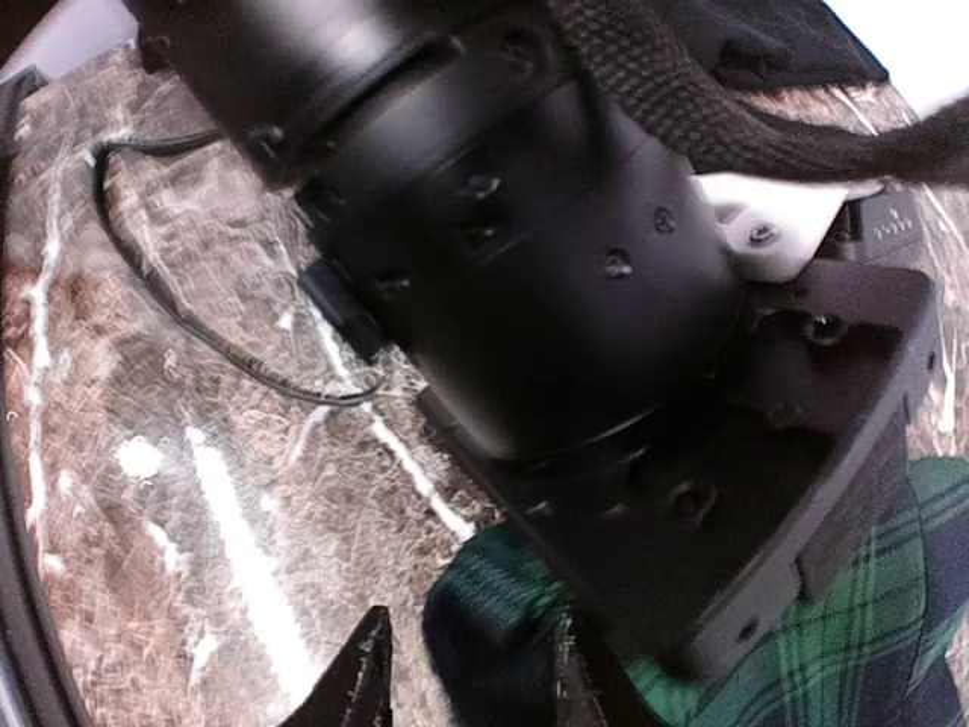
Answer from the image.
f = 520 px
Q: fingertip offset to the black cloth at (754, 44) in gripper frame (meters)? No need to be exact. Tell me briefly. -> Roughly 0.18 m right, 0.16 m up and 0.25 m forward.
